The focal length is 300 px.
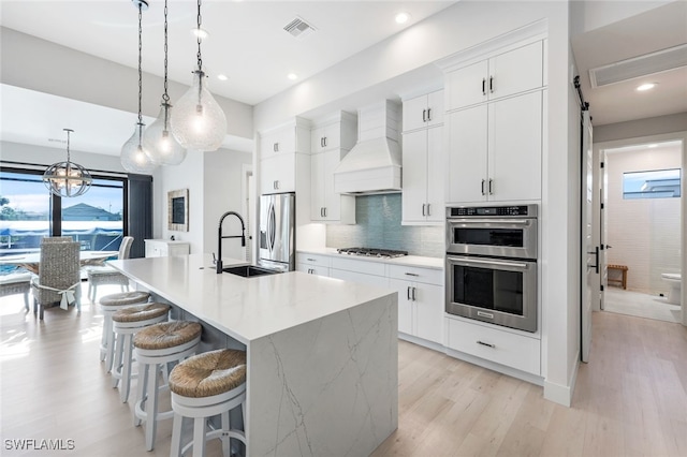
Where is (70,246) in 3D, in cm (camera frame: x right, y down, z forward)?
(-394, 26, 436)

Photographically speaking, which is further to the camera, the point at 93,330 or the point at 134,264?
the point at 93,330

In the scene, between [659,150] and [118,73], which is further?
[659,150]

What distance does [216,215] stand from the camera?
225 inches

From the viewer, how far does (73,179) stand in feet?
16.3

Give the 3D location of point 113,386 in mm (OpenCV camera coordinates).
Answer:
(-1829, 1258, 2398)

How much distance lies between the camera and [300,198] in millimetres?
4406

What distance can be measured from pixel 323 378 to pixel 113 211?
7582mm

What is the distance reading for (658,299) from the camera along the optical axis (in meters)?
5.01

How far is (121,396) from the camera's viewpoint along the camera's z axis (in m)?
2.17

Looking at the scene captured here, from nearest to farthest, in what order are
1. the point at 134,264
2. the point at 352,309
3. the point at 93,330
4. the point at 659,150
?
1. the point at 352,309
2. the point at 134,264
3. the point at 93,330
4. the point at 659,150

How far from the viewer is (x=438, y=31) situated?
2.77 metres

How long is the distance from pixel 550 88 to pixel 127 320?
3450 millimetres

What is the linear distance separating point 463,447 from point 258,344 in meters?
1.47

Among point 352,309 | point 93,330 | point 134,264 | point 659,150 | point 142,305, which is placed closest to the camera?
point 352,309

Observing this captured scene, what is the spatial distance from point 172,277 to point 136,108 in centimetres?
286

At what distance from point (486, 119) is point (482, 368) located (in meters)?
2.18

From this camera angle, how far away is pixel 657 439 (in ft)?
6.06

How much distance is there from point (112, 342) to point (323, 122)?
3505 mm

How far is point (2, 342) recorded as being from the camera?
3215 mm

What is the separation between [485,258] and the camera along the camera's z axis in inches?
102

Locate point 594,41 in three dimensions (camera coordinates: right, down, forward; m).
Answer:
(1.95, -1.46, 2.35)

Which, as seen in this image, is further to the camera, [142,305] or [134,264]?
[134,264]
